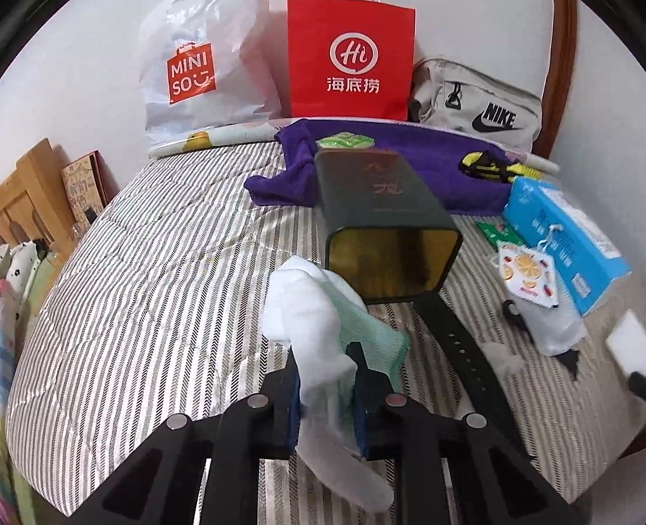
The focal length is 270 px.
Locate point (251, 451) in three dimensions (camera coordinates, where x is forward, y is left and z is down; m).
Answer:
(0.055, 0.019, 0.049)

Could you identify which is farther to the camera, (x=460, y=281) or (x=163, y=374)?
(x=460, y=281)

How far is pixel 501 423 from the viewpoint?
0.094 metres

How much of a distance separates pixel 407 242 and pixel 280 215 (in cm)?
14.3

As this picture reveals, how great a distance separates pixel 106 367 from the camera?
12.8cm

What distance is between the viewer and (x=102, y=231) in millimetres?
243

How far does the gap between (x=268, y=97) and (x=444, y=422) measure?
49.9 centimetres

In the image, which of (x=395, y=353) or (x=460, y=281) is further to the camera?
(x=460, y=281)

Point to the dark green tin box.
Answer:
[385, 225]

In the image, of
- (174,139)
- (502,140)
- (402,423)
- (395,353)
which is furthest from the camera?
(502,140)

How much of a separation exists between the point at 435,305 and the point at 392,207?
6.7 cm

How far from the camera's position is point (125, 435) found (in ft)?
0.322

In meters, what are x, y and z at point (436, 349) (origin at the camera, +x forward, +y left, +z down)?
(0.148, -0.071, 0.053)

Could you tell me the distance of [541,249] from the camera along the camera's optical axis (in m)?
0.201

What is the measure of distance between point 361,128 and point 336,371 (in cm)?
39.2

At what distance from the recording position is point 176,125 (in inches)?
14.45

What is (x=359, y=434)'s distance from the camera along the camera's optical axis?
0.068m

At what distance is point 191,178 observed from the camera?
319mm
